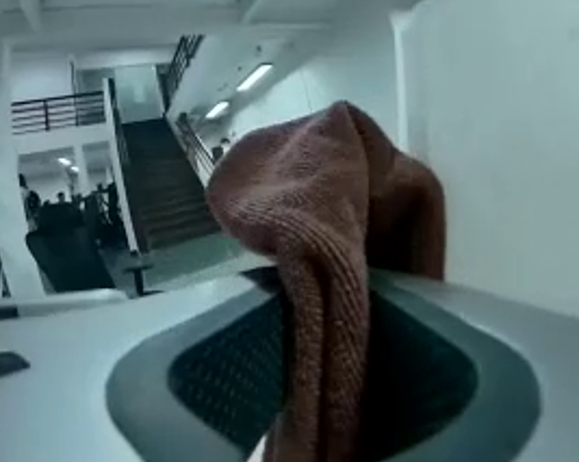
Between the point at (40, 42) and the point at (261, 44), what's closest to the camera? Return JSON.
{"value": "point at (40, 42)"}
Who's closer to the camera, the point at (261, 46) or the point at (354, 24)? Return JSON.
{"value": "point at (354, 24)"}
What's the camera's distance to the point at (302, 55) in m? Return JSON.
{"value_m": 4.10}
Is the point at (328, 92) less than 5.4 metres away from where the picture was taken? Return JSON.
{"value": true}
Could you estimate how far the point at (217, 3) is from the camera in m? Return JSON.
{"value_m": 2.78}
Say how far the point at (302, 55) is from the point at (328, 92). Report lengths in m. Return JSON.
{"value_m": 0.76}
